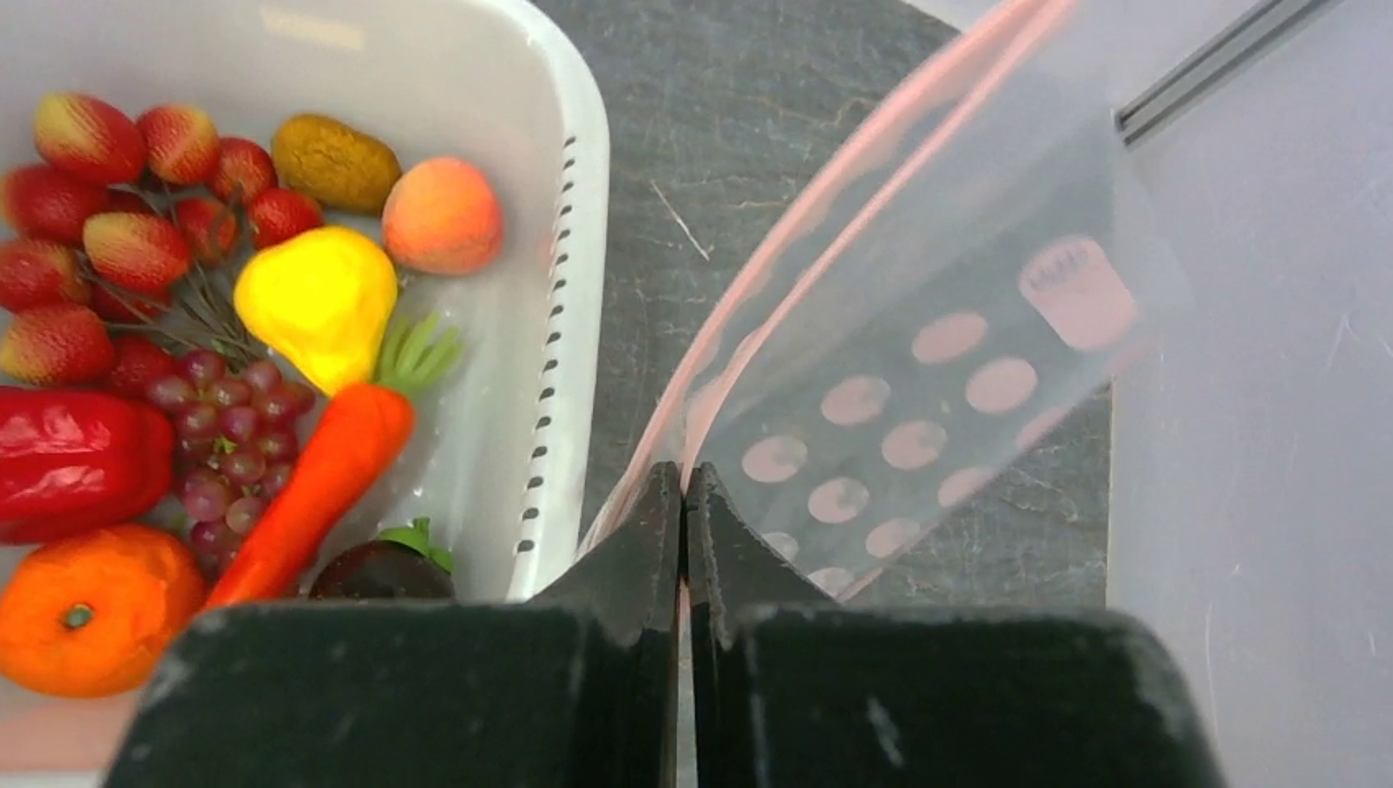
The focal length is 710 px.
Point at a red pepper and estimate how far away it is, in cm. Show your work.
Pixel: (84, 439)
Edge pixels: (87, 391), (87, 529)
Apparent size = 529 - 391 = 138 px
Real size ≈ 5.7 cm
Depth = focal length × real size / apparent size = 710 × 5.7 / 138 = 29.3 cm
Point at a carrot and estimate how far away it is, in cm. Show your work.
Pixel: (355, 444)
Edge pixels: (303, 452), (367, 492)
Apparent size = √((367 - 303)² + (492 - 452)²) = 75 px
Real size ≈ 3.4 cm
Depth = focal length × real size / apparent size = 710 × 3.4 / 75 = 32.2 cm
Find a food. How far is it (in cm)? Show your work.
Pixel: (104, 591)
Edge pixels: (102, 529), (102, 695)
Apparent size = 695 - 529 = 166 px
Real size ≈ 6.7 cm
Depth = focal length × real size / apparent size = 710 × 6.7 / 166 = 28.7 cm
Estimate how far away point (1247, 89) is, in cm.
59.2
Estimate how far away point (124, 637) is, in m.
0.285
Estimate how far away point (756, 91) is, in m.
0.549
